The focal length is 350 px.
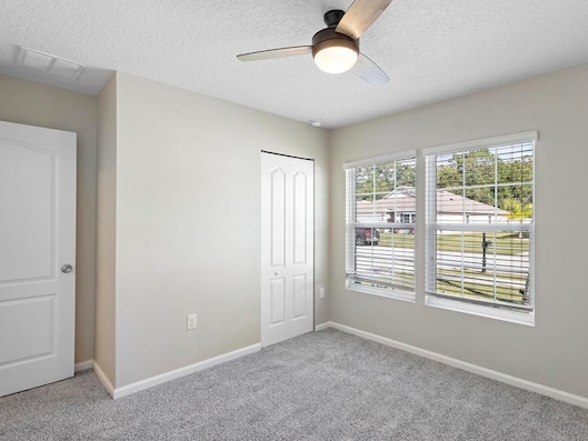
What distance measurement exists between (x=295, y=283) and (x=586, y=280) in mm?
2643

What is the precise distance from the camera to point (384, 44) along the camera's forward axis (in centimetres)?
224

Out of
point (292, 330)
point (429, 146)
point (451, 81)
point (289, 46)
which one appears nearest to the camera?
point (289, 46)

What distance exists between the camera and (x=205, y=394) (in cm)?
270

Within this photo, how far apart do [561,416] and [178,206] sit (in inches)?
128

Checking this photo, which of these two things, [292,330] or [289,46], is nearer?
[289,46]

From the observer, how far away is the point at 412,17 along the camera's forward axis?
1929 millimetres

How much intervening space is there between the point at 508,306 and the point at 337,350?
64.8 inches

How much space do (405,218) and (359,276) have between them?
35.8 inches

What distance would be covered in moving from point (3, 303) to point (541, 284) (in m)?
4.12

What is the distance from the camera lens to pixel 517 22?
6.34 ft

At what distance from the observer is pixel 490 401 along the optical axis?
248cm

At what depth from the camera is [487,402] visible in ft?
8.11

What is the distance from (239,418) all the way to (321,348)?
1.41 meters

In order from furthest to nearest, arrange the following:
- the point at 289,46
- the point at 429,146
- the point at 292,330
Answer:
the point at 292,330, the point at 429,146, the point at 289,46

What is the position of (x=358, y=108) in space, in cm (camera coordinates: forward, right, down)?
(349, 65, -112)

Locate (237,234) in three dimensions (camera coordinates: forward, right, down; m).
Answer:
(3.45, -0.55, 0.14)

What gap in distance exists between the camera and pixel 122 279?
108 inches

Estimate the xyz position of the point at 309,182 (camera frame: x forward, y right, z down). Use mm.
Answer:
(4155, 192, -447)

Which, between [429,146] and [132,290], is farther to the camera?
[429,146]

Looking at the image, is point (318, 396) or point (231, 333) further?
point (231, 333)

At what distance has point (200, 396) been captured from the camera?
2.68m

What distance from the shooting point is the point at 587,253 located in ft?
7.81
